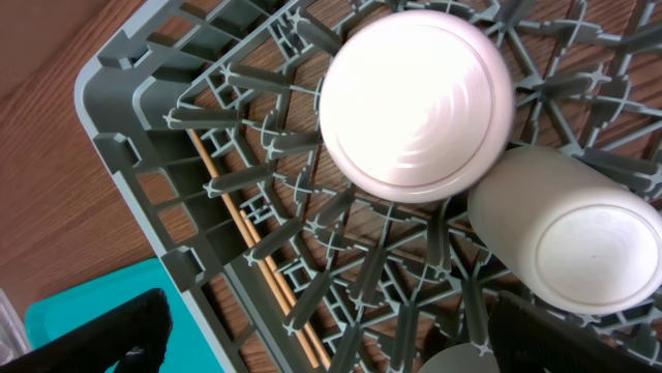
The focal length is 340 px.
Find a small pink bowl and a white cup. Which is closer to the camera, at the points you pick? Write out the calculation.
Small pink bowl: at (415, 104), depth ≈ 16.9 cm
White cup: at (579, 233), depth ≈ 13.7 cm
Depths: 13.7 < 16.9
Answer: white cup
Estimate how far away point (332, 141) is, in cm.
18.8
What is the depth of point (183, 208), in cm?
26.1
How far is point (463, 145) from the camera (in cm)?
16.5
